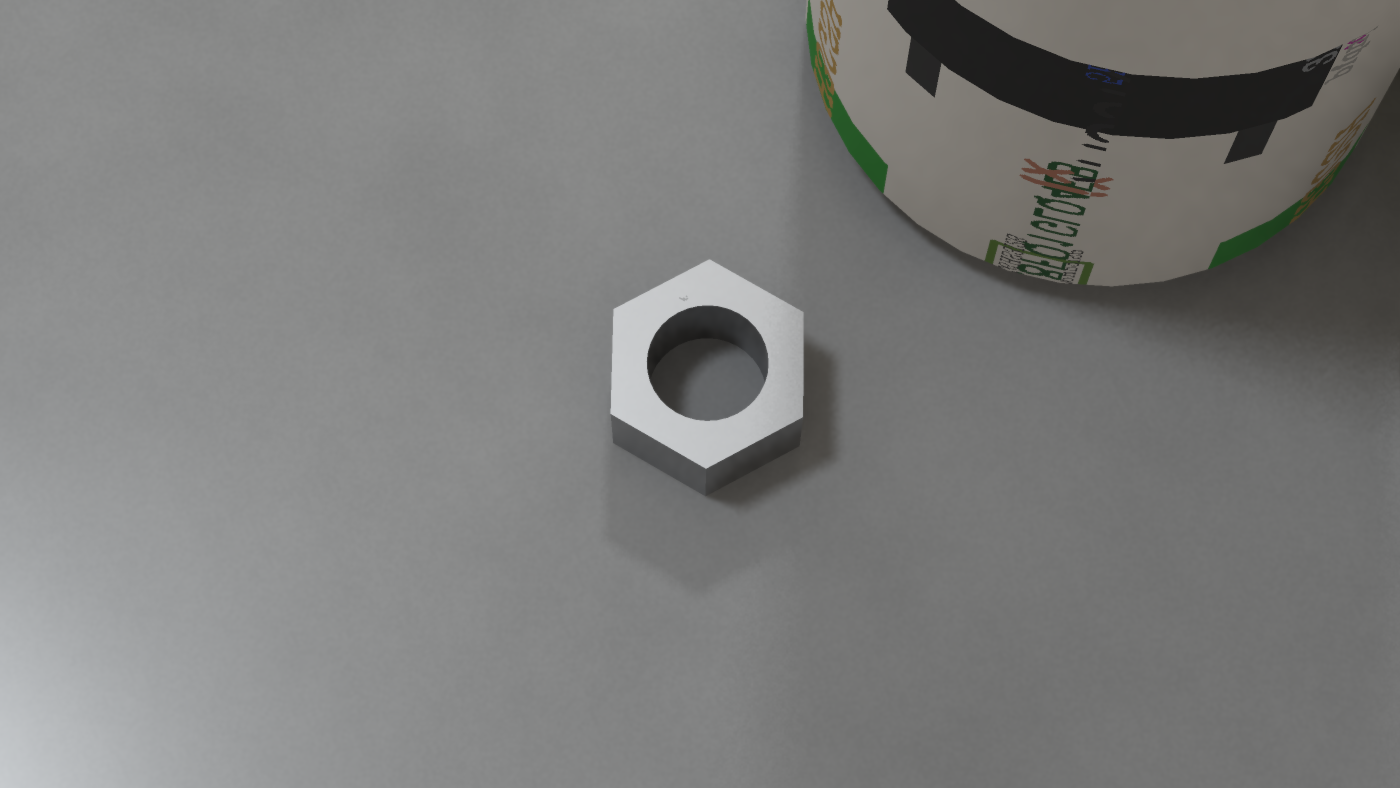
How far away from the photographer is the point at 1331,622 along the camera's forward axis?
1.296 ft

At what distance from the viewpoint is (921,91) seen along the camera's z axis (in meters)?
0.369

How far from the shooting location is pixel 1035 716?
0.391m

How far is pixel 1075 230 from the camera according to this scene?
38.5cm

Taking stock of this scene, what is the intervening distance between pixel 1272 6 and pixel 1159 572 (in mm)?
102

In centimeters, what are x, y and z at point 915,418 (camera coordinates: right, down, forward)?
(3.0, 0.3, 40.4)

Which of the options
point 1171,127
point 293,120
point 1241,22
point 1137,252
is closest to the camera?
point 1241,22

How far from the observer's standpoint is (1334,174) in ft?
1.321

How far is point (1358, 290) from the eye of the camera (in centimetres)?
41.0

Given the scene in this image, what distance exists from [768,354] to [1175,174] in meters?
0.061

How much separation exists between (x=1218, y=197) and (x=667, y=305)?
0.244 ft

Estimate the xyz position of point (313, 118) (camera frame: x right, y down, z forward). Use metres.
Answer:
(-0.055, -0.039, 0.417)

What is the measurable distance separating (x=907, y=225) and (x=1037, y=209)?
3.5 centimetres

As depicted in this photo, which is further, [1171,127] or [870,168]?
[870,168]

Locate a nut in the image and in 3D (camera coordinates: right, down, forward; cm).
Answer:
[712, 316], at (0.2, -1.1, 39.8)

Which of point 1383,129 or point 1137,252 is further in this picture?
point 1383,129

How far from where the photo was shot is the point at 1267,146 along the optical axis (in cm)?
36.3

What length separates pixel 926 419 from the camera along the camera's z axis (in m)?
0.404
